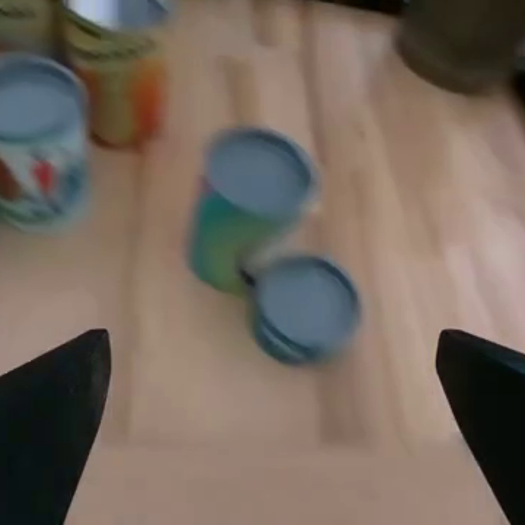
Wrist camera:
**Is the teal can located at (258, 177) narrow enough for the robot's fingers, which open to 100 mm?
A) No B) Yes**
B)

**Using the wrist camera's axes, express the position of the grey lid located at (306, 299) relative to the orange can located at (113, 28) as left/right, up/down and forward/back distances.
A) left: 115 mm / down: 160 mm / forward: 12 mm B) right: 115 mm / down: 160 mm / forward: 12 mm C) left: 115 mm / up: 160 mm / forward: 12 mm D) right: 115 mm / up: 160 mm / forward: 12 mm**
B)

**Given that the orange can located at (113, 28) won't move, must the teal can located at (258, 177) go left or right to reach it?
A) right B) left**
B)

**Select down or up: on screen, which way is the orange can located at (113, 28) from the teal can located at (258, 177)?
A) down B) up**
B)

